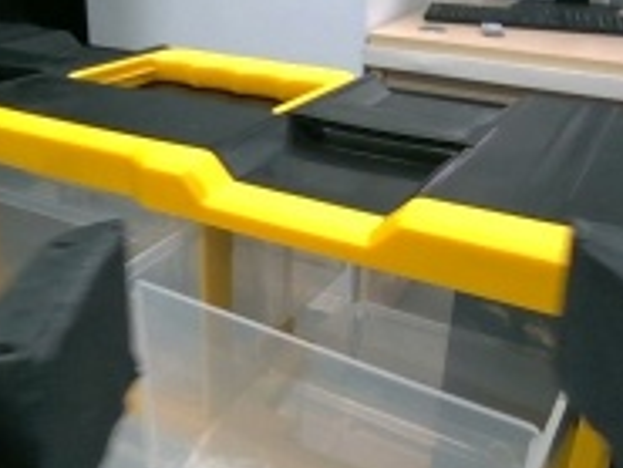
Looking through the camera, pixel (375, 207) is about 0.214 m away.
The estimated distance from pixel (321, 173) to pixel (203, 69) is 0.140 m.
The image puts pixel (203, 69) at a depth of 0.352 m.
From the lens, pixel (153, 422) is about 0.224 m away.
